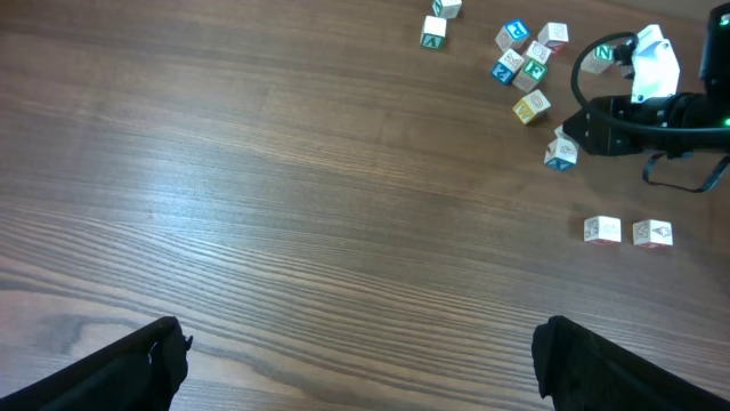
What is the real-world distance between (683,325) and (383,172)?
433 millimetres

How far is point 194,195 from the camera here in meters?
0.46

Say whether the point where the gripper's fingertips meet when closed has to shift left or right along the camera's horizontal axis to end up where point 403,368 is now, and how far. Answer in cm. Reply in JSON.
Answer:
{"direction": "right", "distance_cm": 4.5}

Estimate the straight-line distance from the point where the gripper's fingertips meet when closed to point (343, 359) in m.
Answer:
0.36

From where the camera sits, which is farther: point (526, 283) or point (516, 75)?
point (516, 75)

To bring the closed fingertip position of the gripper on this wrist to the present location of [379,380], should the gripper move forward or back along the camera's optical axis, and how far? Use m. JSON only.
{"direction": "forward", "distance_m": 0.326}

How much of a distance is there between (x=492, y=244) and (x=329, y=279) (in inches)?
8.36

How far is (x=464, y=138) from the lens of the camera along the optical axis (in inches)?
20.20

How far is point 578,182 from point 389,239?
280mm

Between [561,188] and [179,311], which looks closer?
[179,311]

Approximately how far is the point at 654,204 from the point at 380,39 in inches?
17.88

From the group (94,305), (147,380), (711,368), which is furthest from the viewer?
(711,368)

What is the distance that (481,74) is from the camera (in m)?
0.54

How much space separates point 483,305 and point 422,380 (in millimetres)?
115

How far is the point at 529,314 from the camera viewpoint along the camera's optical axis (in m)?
0.46

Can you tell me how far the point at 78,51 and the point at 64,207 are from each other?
0.22 m

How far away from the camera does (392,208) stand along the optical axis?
1.566 feet

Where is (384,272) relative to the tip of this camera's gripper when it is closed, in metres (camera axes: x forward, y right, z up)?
(0.359, 0.025, -0.047)

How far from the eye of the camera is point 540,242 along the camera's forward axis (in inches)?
18.99

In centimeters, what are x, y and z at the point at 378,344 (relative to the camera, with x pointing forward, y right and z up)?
(43.1, 1.5, -16.1)

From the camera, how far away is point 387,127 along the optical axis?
0.51 metres

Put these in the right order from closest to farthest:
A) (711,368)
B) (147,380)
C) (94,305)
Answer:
(147,380) < (94,305) < (711,368)

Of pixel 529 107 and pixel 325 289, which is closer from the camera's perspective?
pixel 325 289

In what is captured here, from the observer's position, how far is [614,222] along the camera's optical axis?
18.21 inches

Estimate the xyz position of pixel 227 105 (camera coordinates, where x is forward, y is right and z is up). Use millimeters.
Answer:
(495, -185, 135)

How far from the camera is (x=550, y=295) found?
0.47 meters

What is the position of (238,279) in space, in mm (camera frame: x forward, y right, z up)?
(437, -150, -86)
